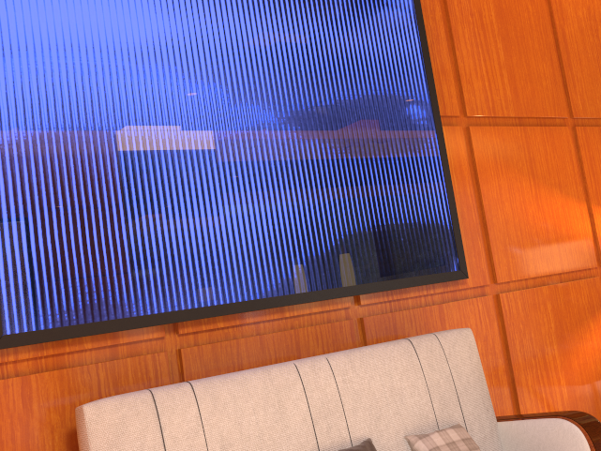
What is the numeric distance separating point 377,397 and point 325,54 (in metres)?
1.40

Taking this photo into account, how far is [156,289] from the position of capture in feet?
9.38

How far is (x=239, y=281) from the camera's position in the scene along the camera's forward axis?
9.96 feet

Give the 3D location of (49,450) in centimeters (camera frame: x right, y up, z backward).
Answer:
(-77, -69, -265)

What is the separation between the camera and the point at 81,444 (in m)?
2.50

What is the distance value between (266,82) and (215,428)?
4.39ft

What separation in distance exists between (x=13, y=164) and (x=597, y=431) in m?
2.18

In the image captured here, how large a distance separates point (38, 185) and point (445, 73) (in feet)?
6.57

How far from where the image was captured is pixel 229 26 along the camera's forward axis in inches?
126

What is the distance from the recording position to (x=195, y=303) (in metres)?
2.93

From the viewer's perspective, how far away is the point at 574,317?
13.3 ft

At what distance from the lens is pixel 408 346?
124 inches

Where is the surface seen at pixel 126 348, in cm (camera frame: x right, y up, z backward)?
(-58, -41, -285)

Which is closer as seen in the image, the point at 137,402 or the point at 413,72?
the point at 137,402

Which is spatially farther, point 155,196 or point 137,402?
point 155,196

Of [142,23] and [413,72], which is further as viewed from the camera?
[413,72]

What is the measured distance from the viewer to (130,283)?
9.24ft

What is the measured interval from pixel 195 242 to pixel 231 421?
0.65 metres

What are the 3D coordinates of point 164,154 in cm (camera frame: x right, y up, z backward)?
(-48, 25, -296)

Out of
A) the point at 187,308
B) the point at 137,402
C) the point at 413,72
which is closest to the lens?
the point at 137,402

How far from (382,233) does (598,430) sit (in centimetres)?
111

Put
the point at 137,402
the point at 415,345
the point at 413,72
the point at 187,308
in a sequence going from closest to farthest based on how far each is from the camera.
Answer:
the point at 137,402, the point at 187,308, the point at 415,345, the point at 413,72

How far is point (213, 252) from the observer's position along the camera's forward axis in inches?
118
